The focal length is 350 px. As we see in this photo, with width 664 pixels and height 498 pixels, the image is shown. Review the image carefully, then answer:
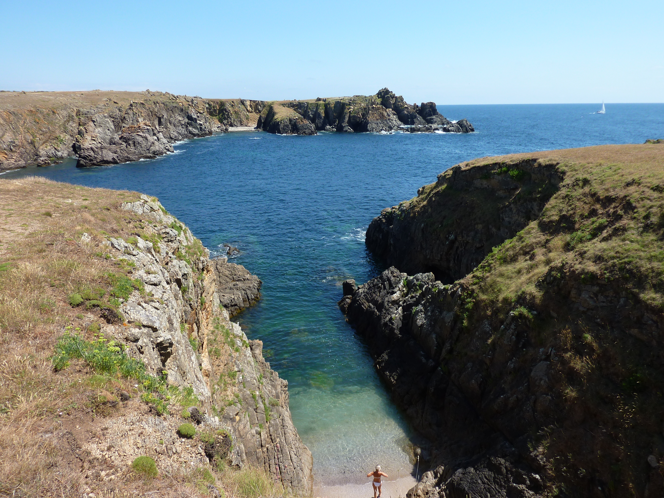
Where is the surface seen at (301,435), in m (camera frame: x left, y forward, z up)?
(2.03, 23.88, -12.53)

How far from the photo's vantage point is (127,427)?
10.6 meters

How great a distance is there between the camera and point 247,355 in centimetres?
2448

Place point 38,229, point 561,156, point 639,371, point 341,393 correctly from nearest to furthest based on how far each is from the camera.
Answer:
point 639,371 < point 38,229 < point 341,393 < point 561,156

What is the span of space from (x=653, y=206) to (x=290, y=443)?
25.8 metres

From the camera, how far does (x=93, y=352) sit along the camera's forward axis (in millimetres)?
12273

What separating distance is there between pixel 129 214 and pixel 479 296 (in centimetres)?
2443

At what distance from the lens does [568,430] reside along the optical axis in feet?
55.3

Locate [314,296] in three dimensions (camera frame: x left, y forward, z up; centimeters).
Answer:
(200, 4044, -536)

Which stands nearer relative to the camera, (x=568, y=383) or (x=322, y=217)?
(x=568, y=383)

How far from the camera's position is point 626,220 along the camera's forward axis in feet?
71.2

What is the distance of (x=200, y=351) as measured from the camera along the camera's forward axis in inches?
834

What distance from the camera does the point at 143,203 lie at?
2534 cm

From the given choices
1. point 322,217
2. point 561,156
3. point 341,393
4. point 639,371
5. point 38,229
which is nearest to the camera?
point 639,371

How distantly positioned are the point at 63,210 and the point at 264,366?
16.6 metres

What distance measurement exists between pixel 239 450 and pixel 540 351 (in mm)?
16449

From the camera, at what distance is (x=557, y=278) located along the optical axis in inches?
832

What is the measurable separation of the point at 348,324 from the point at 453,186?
20712mm

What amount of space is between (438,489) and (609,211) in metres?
20.4

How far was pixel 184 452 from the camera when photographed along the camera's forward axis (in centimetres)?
1112

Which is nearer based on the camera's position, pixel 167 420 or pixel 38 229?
pixel 167 420

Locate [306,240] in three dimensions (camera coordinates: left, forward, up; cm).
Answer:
(402, 5494, 134)
